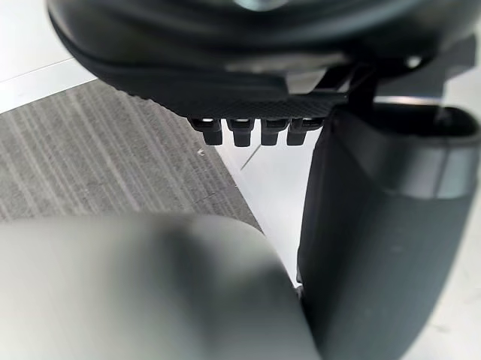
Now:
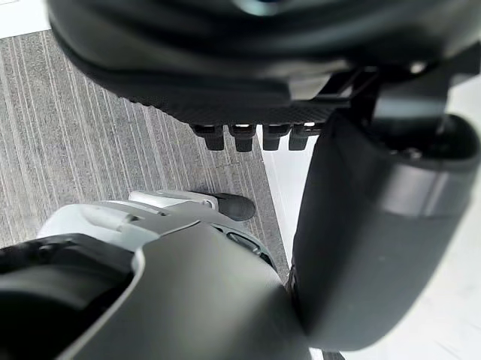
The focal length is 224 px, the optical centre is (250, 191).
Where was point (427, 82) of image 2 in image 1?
on the gripper
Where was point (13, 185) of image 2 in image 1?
out of view
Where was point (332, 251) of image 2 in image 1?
on the gripper
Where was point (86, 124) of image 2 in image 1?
[56, 196]
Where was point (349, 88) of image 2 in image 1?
on the gripper
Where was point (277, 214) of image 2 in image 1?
[263, 229]
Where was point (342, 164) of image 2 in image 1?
on the gripper
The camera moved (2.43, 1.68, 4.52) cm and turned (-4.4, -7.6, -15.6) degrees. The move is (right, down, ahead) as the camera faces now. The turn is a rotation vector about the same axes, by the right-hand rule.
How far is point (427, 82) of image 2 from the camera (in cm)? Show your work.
Same point in image 1: it moves with the camera, so can't triangulate
Estimated depth: about 4.1 cm
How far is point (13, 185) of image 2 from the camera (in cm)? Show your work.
Same point in image 1: out of view, so can't triangulate
Estimated depth: about 50.7 cm
